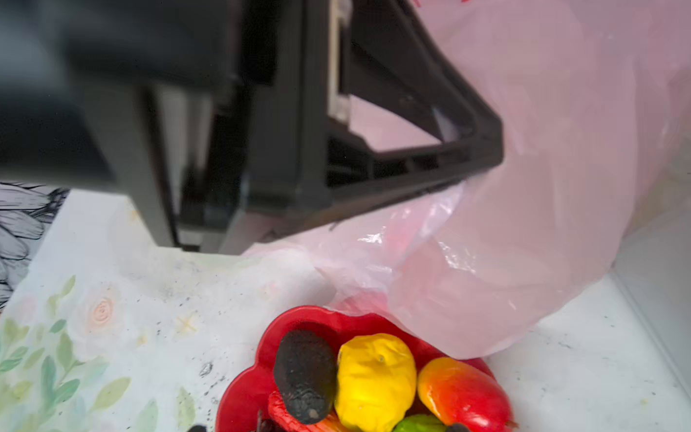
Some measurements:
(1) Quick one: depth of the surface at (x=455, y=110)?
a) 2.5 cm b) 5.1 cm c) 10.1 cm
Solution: c) 10.1 cm
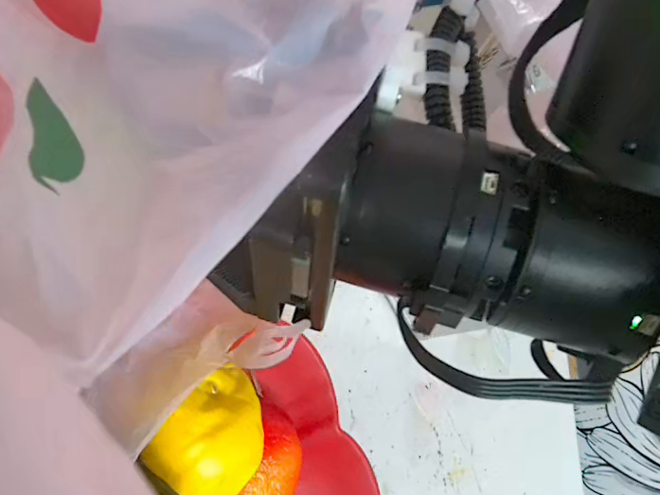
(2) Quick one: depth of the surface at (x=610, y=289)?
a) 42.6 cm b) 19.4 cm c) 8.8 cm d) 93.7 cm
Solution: b) 19.4 cm
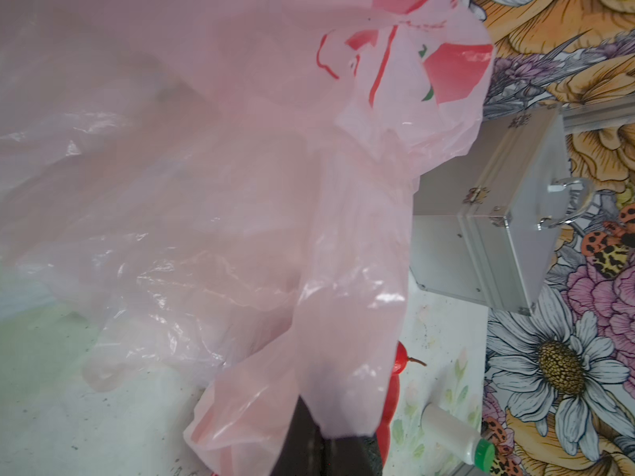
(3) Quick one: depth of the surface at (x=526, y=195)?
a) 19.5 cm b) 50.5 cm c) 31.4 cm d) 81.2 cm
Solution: c) 31.4 cm
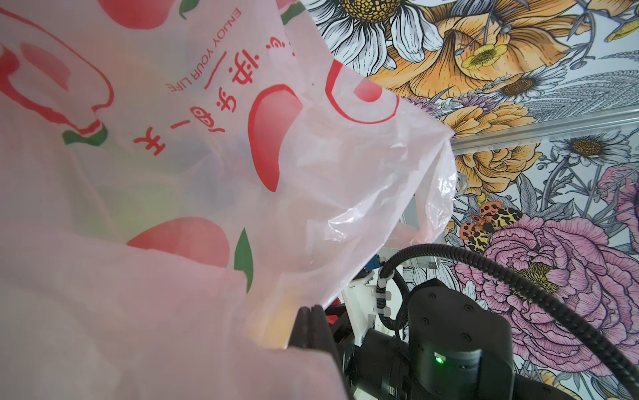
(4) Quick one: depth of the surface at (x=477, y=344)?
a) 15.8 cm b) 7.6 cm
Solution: a) 15.8 cm
